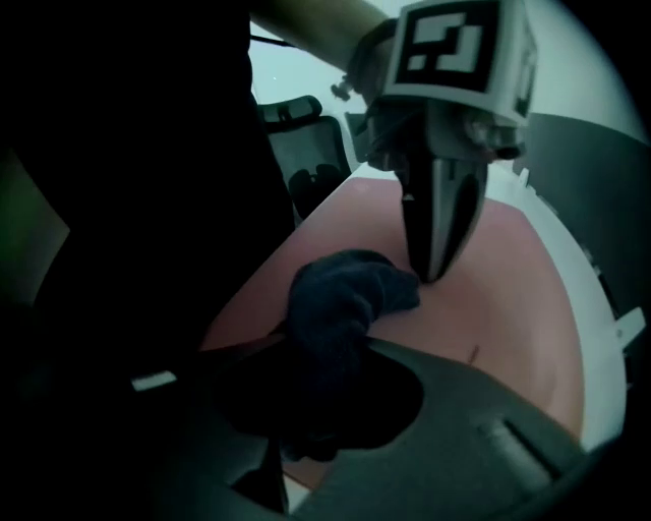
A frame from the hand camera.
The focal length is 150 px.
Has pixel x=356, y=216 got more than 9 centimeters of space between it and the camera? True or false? true
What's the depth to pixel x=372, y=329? Its depth is about 11.1 centimeters.
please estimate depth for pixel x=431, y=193 Approximately 7.6 centimeters.
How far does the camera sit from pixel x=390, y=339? The depth is 10.2 centimeters.
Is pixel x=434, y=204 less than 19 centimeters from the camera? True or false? true
